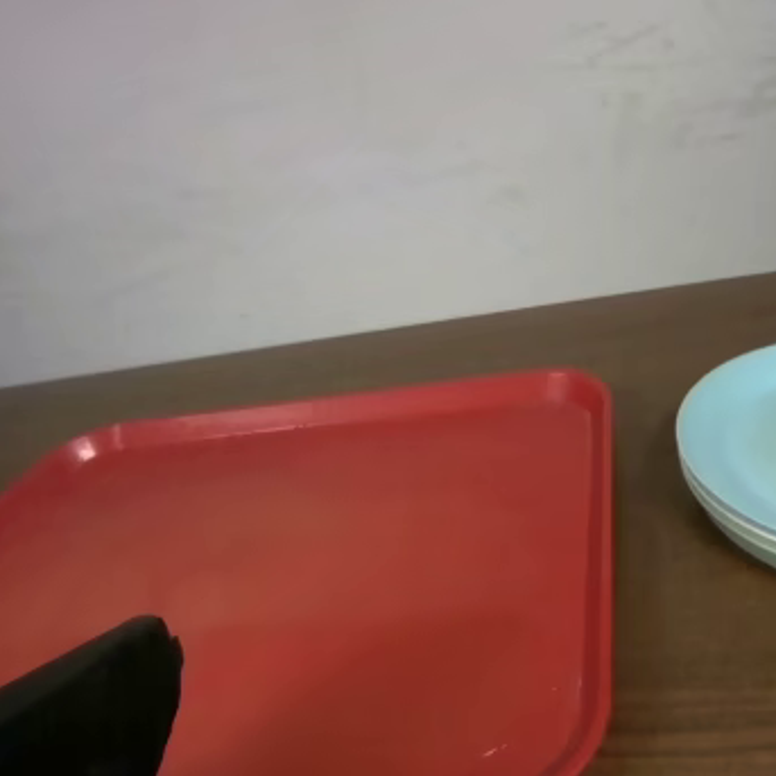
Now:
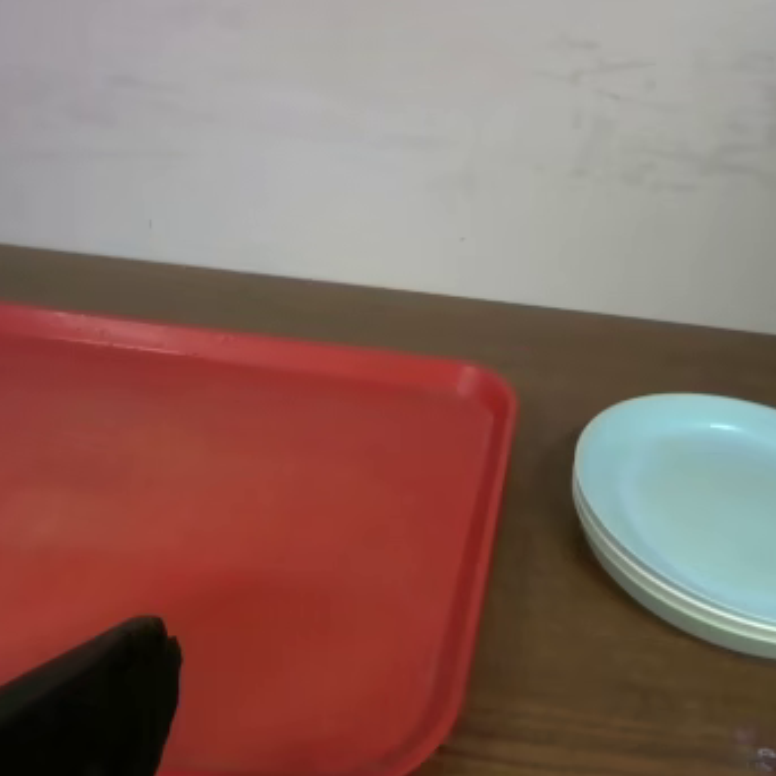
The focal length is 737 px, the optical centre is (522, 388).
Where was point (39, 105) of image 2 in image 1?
[125, 237]
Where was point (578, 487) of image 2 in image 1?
[686, 466]
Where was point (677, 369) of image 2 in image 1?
[770, 320]
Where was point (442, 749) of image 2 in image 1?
[604, 753]
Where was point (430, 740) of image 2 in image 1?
[589, 746]
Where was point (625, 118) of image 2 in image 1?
[652, 85]
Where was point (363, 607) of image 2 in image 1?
[502, 628]
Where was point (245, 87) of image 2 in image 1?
[291, 167]
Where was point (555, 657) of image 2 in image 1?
[700, 640]
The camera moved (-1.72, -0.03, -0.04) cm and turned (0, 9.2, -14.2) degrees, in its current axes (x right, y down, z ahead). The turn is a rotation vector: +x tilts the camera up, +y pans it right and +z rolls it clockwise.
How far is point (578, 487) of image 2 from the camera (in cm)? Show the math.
Match in image 1: (686, 466)
Lens distortion: small
Without the rotation = (686, 466) rotated by (0, -9.2, 14.2) degrees = (543, 487)
Parallax in x = 543 - 578 = -35 px
Pixels from centre = 543 - 522 = 21 px
Depth = (focal length * move right - pixels from centre * move ahead) / parallax = (737 * (-1.72) - 21 * (-0.04)) / (-35) = (-1267.64 - (-0.84)) / (-35) = -1266.8 / (-35) = 36.2 cm
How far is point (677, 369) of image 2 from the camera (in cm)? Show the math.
Match in image 1: (770, 320)
Lens distortion: small
Without the rotation = (770, 320) rotated by (0, -9.2, 14.2) degrees = (654, 369)
Parallax in x = 654 - 677 = -23 px
Pixels from centre = 654 - 522 = 132 px
Depth = (focal length * move right - pixels from centre * move ahead) / parallax = (737 * (-1.72) - 132 * (-0.04)) / (-23) = (-1267.64 - (-5.28)) / (-23) = -1262.36 / (-23) = 54.9 cm
